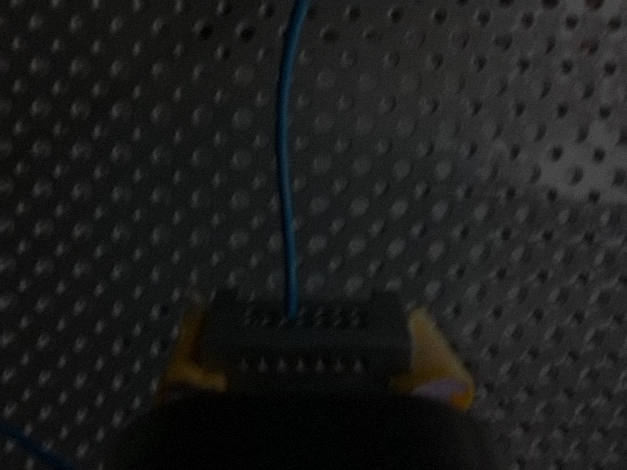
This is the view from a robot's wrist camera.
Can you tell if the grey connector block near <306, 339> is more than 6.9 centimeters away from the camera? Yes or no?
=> yes
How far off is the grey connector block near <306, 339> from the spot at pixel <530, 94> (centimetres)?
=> 22 centimeters
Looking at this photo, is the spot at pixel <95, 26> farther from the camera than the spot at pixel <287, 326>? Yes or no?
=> yes
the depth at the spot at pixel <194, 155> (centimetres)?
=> 29 centimeters
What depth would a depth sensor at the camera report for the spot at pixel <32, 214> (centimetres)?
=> 30 centimeters
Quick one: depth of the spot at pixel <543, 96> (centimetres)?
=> 28 centimeters
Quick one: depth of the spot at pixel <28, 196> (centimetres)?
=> 30 centimeters
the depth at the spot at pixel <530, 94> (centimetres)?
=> 28 centimeters
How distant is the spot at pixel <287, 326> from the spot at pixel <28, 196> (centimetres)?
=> 23 centimeters
